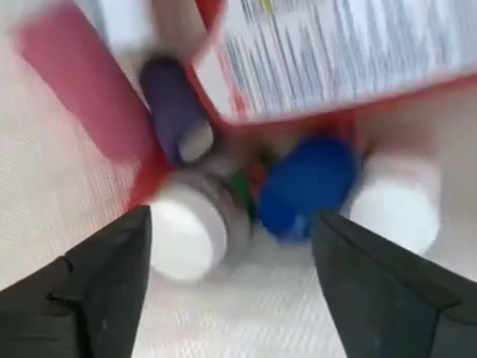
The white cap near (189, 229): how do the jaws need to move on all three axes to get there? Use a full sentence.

In the end effector's own frame, reaching the white cap near (189, 229) takes a move of 0.7in left, 2.2in down and 3.9in forward.

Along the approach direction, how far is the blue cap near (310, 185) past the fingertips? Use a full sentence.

Measured along the approach axis, the fingertips are short of the blue cap near (310, 185) by 3.9in.

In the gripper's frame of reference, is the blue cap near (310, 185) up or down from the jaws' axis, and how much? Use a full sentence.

The up/down move of the end effector in its own frame that lines it up with the blue cap near (310, 185) is 1.2in down.

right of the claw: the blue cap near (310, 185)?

yes

